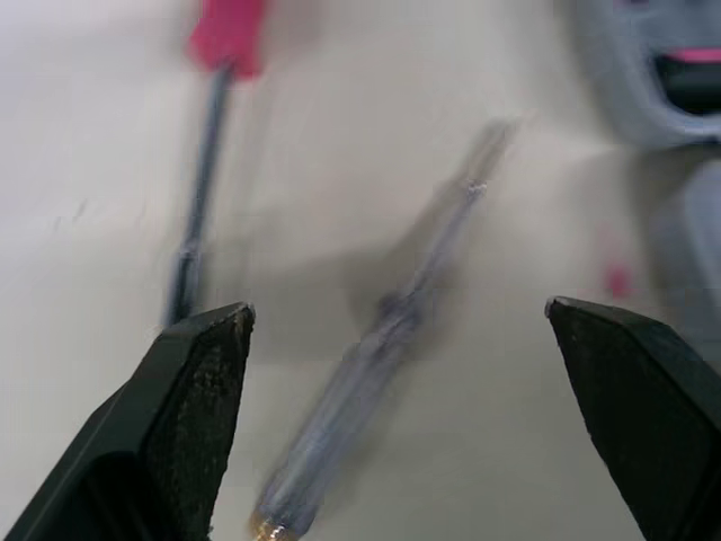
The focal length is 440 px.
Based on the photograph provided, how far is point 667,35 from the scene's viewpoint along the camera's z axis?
0.12 meters

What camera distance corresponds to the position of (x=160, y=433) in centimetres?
5.9

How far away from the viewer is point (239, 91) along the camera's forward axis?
0.420ft

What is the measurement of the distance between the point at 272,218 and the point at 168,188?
0.03 meters

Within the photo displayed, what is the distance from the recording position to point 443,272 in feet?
0.40

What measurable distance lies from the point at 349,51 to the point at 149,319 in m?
0.10

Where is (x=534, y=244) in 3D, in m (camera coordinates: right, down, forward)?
(0.048, -0.008, 0.123)

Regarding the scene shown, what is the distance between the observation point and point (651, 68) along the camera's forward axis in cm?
12.0

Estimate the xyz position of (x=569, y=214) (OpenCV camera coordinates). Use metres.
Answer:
(0.058, -0.016, 0.124)

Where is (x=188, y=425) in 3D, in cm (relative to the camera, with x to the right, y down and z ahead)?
(-2.6, 2.3, 6.6)

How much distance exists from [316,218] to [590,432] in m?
0.08

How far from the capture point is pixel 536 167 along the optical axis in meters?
0.13

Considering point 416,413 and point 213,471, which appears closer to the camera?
point 213,471

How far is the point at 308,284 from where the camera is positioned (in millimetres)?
122

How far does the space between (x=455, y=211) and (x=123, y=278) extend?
93 mm

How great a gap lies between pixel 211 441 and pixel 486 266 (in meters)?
0.08

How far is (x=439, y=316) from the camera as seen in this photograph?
0.12 meters

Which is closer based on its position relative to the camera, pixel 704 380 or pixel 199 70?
pixel 704 380

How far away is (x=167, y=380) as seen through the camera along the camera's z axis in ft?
0.21
